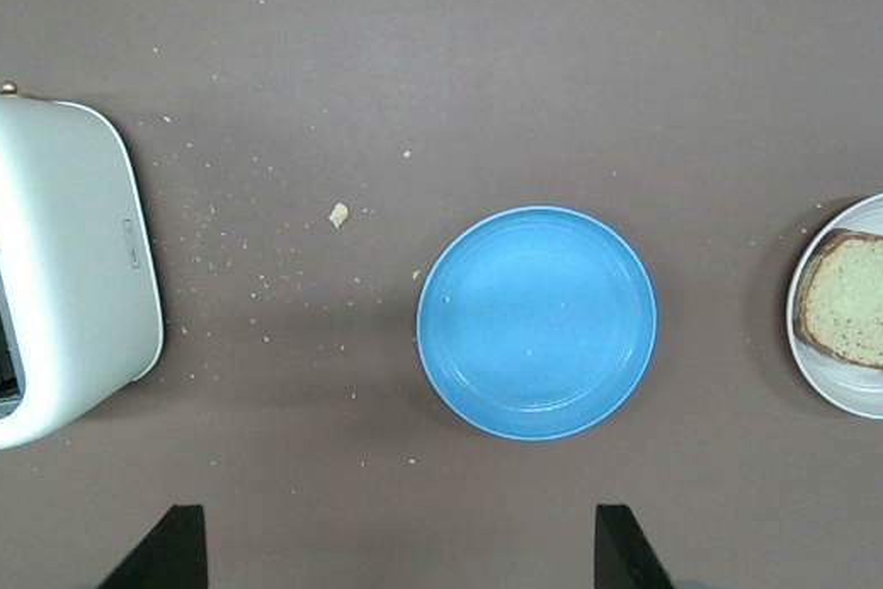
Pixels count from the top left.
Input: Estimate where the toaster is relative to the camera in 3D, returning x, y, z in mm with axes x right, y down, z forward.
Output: [-252, -40, 386]
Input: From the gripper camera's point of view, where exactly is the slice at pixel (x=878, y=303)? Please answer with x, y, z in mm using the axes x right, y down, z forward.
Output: [367, 29, 553]
